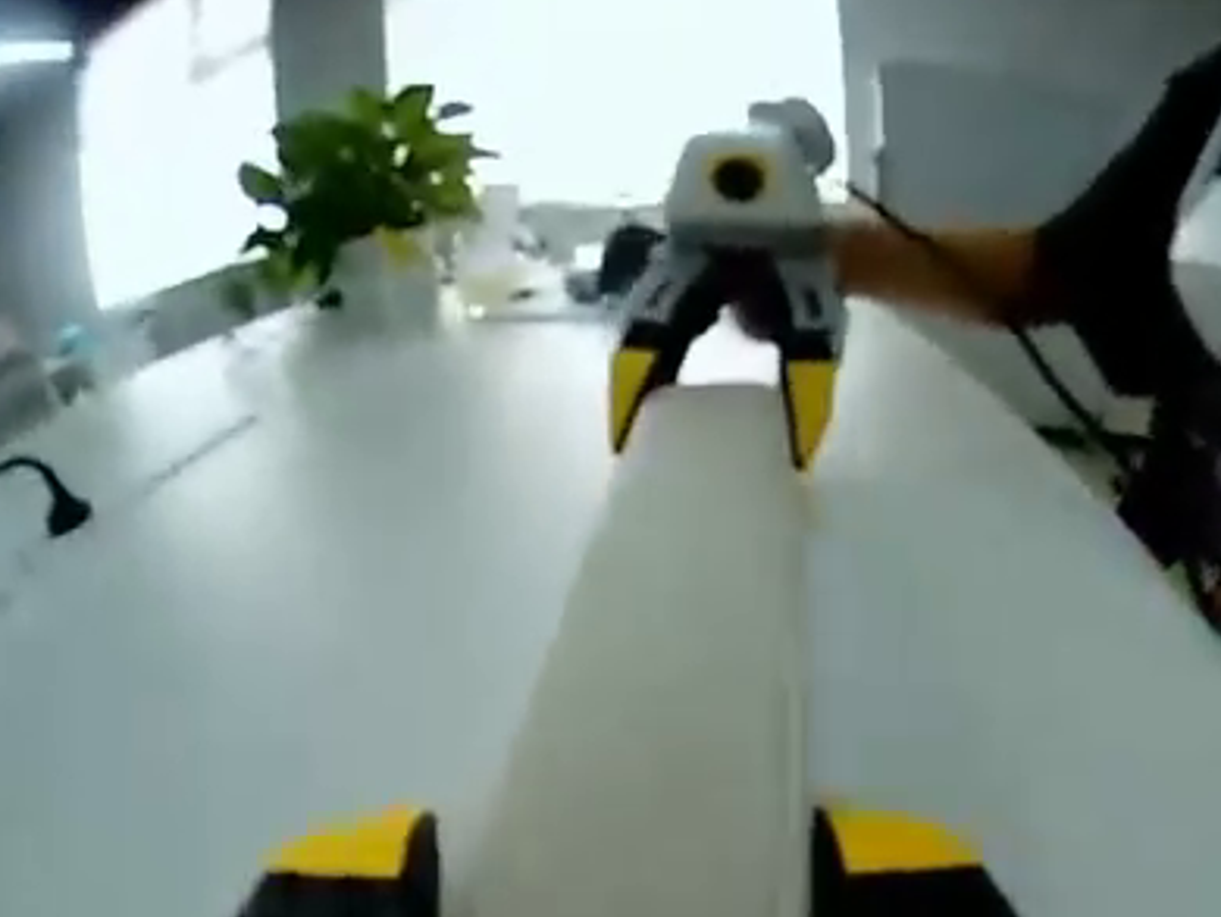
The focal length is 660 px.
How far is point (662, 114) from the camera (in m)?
2.105
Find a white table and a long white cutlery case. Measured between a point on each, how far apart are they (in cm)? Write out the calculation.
White table: at (139, 693), depth ≈ 18.5 cm
Long white cutlery case: at (655, 787), depth ≈ 10.3 cm
Gap across the image ≈ 18.3 cm
Depth gap = 18.5 − 10.3 = 8.2 cm
Total distance = √(gap across the image² + depth gap²) = √(18.3² + 8.2²) = 20.1 cm
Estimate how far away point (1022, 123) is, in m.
1.583
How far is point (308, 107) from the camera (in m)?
2.281
